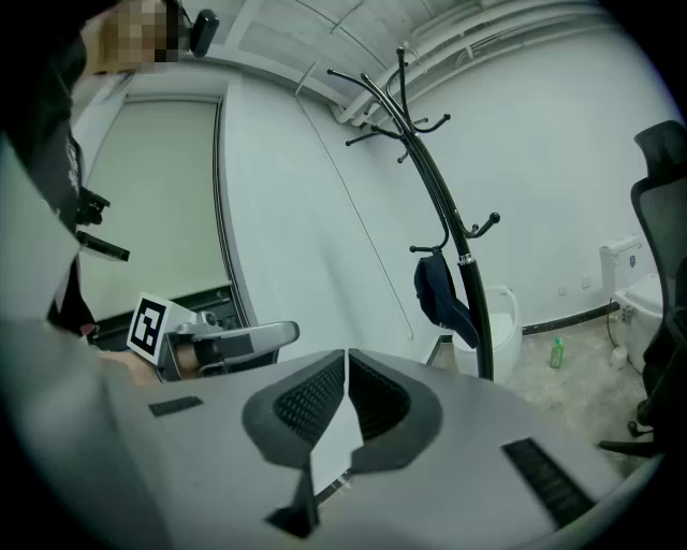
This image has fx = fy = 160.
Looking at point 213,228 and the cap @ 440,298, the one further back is point 213,228.
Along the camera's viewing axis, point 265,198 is 26.2 in out.
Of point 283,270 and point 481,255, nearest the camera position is point 283,270.
